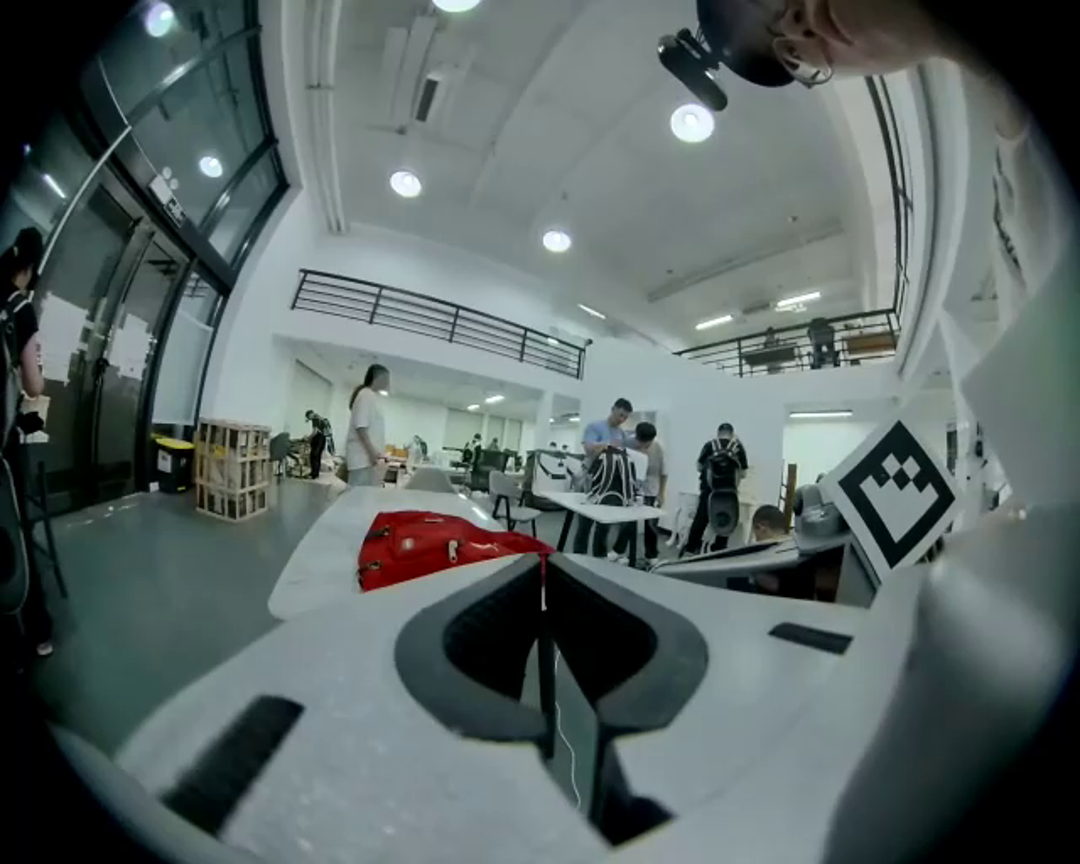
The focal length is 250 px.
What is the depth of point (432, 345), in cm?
440.6
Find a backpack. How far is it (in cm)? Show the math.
Position in the image: (613, 478)
Edge pixels: (589, 475), (634, 478)
Size in the image = sqrt((634 - 589)**2 + (478 - 475)**2) = 45 px
Actual size ~ 32.1 cm
Depth = focal length * actual size / size in the image = 250 * 32.1 / 45 = 178.3 cm
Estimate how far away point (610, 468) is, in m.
1.712
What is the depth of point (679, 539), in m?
2.913
